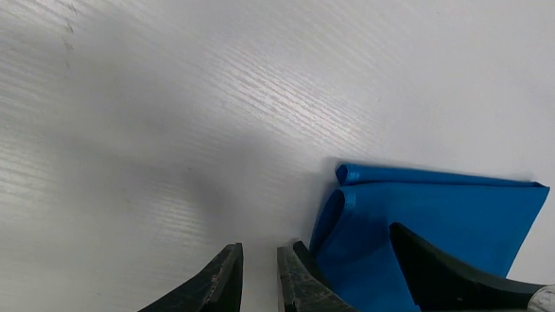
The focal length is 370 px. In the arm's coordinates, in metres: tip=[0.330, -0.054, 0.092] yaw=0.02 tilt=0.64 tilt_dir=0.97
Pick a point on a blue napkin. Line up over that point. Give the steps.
Blue napkin: at (476, 217)
Going straight down, the gripper lands at: (206, 190)
Offset right in the image ≈ 0.234 m
Offset up in the image ≈ -0.056 m
Image right, in the arm's axes = (cos(yaw), sin(yaw)) = (cos(0.02), sin(0.02)) = (1.000, 0.020)
Image up, in the arm's axes = (-sin(yaw), cos(yaw)) = (-0.020, 1.000)
Move = offset right · image right + offset up · image up = 0.234 · (1.000, 0.020) + (-0.056) · (-0.020, 1.000) = (0.235, -0.051) m
Goal = tip + move = (0.330, -0.054) + (0.235, -0.051) = (0.565, -0.105) m
Distance to move = √(0.235² + (-0.051)²) = 0.240 m
Lined up before the move (within 0.02 m)? 0.240 ≥ 0.02, so no
